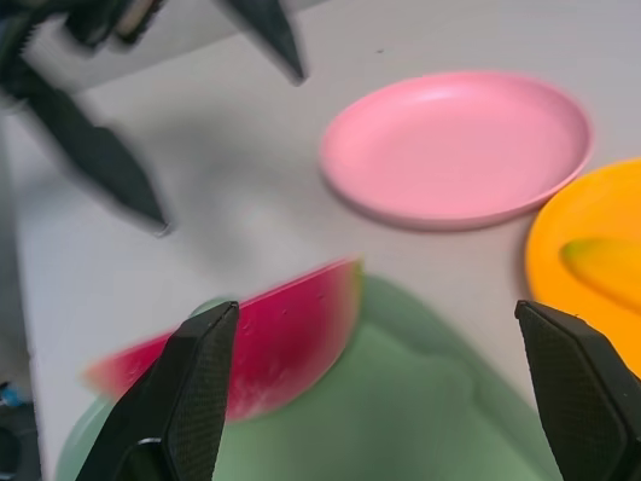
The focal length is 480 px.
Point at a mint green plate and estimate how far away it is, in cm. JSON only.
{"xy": [411, 434], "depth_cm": 22.2}
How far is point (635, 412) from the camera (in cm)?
8.0
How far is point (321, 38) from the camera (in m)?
0.563
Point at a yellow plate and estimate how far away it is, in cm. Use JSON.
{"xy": [628, 254], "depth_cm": 23.7}
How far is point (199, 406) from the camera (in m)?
0.095
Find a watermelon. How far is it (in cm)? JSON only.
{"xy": [295, 329], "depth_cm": 23.2}
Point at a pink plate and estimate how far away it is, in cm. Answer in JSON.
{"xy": [454, 150], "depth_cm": 36.0}
